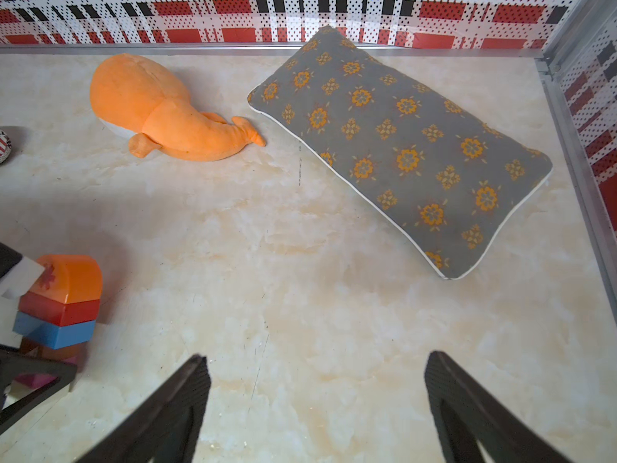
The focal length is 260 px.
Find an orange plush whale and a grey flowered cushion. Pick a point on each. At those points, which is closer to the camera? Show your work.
Orange plush whale: pixel (140, 98), depth ≈ 32.3 cm
Grey flowered cushion: pixel (446, 176), depth ≈ 27.7 cm
Compare the depths: 27.7 < 32.3
Closer: grey flowered cushion
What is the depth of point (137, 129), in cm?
33.4
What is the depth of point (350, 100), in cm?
31.9
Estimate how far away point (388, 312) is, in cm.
28.1
